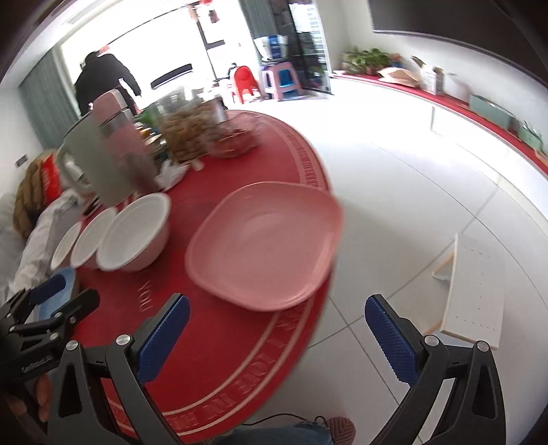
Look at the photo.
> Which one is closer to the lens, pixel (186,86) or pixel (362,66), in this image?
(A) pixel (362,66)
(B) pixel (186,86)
B
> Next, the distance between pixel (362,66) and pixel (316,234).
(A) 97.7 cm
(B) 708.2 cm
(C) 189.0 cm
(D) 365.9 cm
C
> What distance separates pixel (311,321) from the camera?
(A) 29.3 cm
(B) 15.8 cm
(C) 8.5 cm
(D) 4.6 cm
B
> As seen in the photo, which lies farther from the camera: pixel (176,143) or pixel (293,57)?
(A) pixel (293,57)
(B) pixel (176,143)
A
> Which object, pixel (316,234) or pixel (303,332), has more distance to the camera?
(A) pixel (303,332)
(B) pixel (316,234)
B
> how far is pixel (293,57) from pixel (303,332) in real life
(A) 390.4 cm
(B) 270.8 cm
B
